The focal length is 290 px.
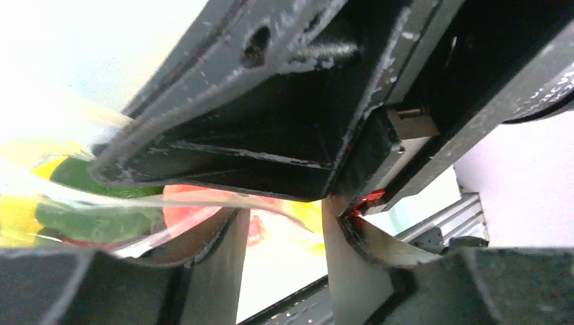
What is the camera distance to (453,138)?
0.07 metres

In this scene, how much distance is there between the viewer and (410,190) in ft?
0.30

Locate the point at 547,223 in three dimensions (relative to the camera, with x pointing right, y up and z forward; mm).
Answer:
(560, -130, 624)

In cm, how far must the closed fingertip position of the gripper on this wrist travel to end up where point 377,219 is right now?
40.2

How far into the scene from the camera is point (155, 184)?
0.10 m

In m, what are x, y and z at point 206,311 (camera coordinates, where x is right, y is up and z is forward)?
(-0.024, -0.042, 0.082)

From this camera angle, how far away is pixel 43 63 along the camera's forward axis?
27.9cm

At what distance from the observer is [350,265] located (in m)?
0.10

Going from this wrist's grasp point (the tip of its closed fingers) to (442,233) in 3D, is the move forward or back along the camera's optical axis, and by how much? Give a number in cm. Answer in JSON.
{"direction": "forward", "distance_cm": 46.5}

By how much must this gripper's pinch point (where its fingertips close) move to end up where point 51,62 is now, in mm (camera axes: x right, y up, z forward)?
(-231, 117, 133)

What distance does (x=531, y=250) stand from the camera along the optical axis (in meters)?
0.04

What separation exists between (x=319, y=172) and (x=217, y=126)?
37mm

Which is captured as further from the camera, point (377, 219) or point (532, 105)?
point (377, 219)

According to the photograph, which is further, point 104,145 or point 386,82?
point 104,145

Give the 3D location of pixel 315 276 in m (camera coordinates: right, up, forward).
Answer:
(0.037, -0.164, 0.418)

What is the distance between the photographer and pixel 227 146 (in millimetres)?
88

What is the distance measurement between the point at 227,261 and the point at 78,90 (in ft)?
0.94

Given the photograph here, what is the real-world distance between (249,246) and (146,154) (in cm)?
29.7

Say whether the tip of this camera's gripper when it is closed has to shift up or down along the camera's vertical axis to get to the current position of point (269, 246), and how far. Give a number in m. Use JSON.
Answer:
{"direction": "down", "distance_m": 0.091}

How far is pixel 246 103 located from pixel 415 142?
4.5 cm

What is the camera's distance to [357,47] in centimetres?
6.0

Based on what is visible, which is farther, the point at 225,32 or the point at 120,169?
the point at 120,169

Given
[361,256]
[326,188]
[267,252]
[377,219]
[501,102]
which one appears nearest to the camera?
[501,102]

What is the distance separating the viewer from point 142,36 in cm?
33.4

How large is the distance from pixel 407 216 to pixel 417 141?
536 mm

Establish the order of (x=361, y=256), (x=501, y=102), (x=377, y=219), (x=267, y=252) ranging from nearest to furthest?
(x=501, y=102), (x=361, y=256), (x=267, y=252), (x=377, y=219)

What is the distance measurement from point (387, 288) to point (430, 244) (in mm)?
578
